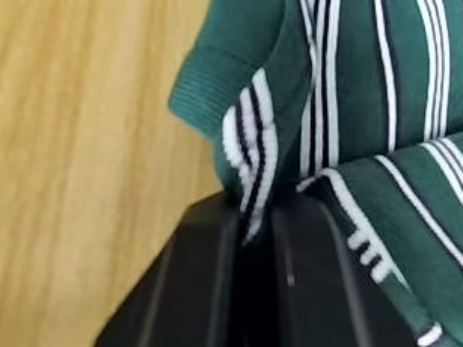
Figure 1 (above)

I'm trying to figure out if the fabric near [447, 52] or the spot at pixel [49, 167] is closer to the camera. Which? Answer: spot at pixel [49, 167]
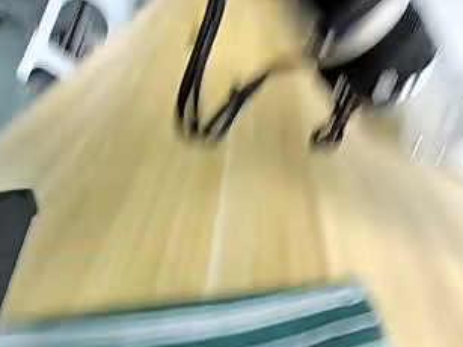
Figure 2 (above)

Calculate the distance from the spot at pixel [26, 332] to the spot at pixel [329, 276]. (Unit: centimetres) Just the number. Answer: 20.7
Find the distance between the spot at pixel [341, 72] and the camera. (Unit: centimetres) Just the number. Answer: 26.3
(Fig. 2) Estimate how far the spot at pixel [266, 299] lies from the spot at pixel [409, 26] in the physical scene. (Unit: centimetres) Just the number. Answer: 17.4
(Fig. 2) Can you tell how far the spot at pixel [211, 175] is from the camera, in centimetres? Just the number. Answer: 35.0
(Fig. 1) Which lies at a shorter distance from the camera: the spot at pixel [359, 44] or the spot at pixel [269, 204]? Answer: spot at pixel [269, 204]
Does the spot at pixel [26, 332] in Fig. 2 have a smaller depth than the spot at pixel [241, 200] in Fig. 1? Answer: Nope
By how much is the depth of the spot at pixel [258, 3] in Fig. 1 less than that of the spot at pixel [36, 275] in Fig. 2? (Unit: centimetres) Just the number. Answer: 9.1
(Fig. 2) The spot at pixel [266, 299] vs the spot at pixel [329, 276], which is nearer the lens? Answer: spot at pixel [266, 299]
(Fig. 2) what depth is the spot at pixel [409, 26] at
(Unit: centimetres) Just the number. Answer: 24.9
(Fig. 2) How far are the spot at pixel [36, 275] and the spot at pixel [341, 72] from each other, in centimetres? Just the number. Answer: 19.4
